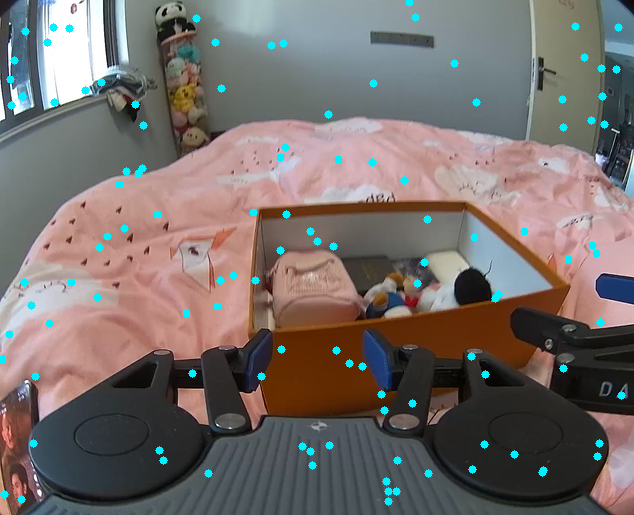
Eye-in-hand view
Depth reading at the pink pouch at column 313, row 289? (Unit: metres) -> about 0.269 metres
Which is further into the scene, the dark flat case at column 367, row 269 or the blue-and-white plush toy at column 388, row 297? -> the dark flat case
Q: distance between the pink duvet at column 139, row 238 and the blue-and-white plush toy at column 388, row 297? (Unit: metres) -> about 0.344 metres
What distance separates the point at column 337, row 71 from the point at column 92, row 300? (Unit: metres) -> about 1.350 metres
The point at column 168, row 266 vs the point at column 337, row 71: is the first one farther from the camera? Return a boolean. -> false
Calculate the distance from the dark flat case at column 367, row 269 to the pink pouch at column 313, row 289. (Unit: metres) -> about 0.089 metres
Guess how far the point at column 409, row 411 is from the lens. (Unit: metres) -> about 0.063 metres
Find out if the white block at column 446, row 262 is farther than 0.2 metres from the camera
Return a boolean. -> true
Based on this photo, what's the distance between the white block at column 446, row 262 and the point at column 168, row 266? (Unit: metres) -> about 0.346 metres
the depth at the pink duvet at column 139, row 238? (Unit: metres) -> about 0.366 metres
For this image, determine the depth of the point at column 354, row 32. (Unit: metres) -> about 1.038 metres
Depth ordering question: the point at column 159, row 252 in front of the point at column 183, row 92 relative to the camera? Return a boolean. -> true
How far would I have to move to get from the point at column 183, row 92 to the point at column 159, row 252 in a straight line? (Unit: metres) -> about 1.127 metres
